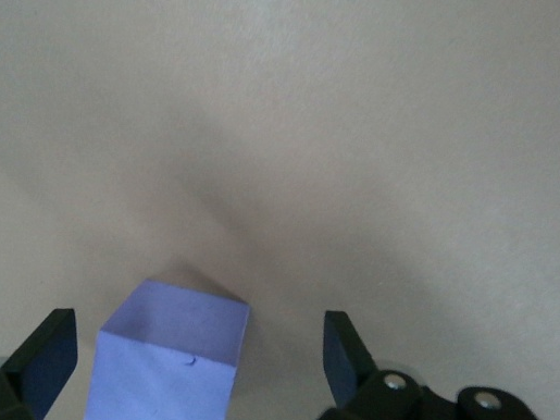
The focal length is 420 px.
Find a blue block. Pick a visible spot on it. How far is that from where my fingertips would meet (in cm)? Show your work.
Where the fingertips would meet: pixel (199, 338), depth ≈ 16.4 cm
Blue block: pixel (171, 343), depth ≈ 17.8 cm
Ahead = object depth - fingertip depth = 17.8 - 16.4 = 1.4 cm
Right of the fingertips ≈ -1.3 cm
Down from the fingertips ≈ 0.7 cm
Total distance = √(ahead² + right² + down²) = √(1.4² + (-1.3)² + 0.7²) = 2.0 cm
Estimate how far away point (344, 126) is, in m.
0.206
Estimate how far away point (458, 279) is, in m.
0.208
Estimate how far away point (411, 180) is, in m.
0.205
